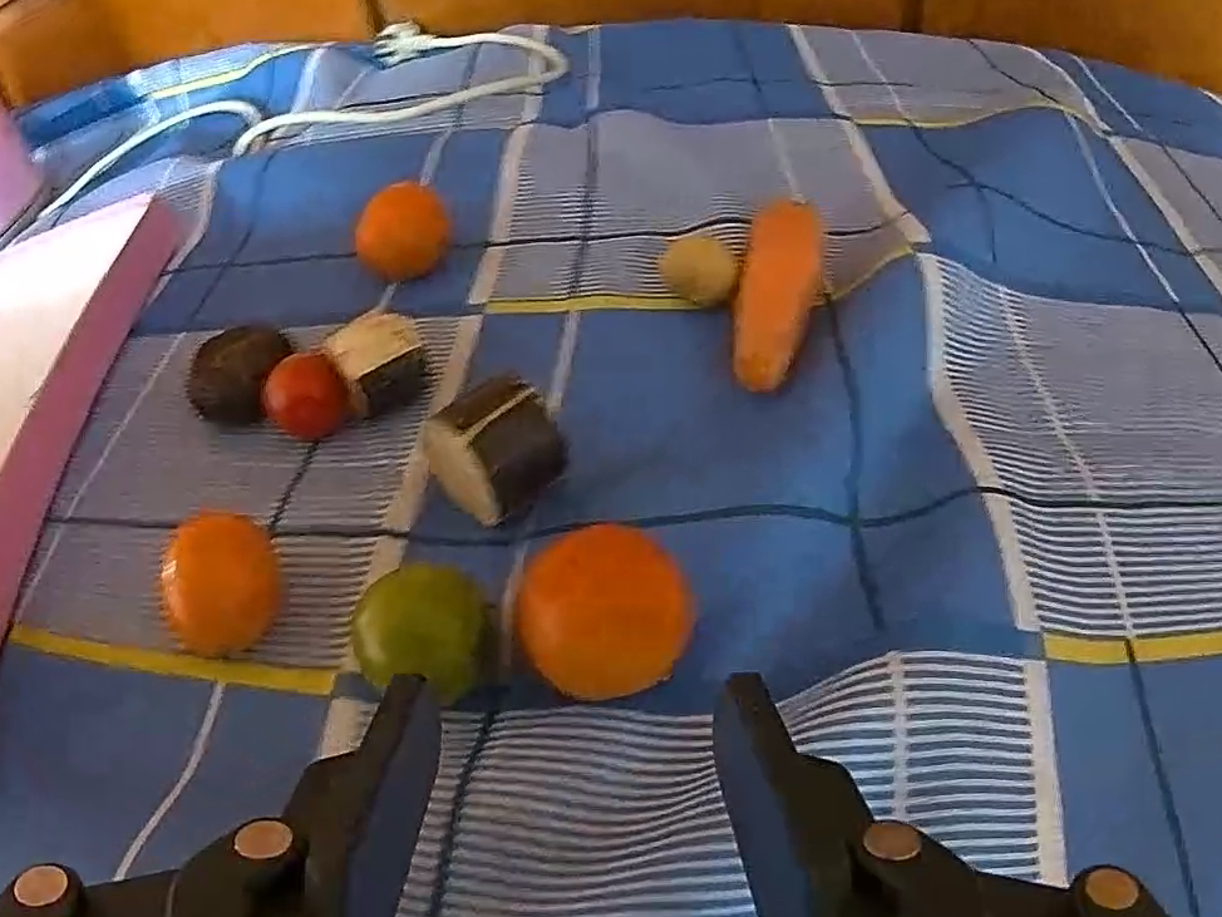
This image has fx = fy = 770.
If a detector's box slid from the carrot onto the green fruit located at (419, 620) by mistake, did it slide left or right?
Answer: left
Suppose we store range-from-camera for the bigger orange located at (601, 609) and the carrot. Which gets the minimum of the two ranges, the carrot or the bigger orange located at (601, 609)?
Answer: the bigger orange
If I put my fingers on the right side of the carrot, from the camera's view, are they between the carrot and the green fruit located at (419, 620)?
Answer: no
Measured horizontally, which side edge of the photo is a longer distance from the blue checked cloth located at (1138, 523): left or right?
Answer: left
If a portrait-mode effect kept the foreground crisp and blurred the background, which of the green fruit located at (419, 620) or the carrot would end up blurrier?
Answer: the carrot
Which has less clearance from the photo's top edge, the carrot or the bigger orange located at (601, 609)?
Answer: the carrot
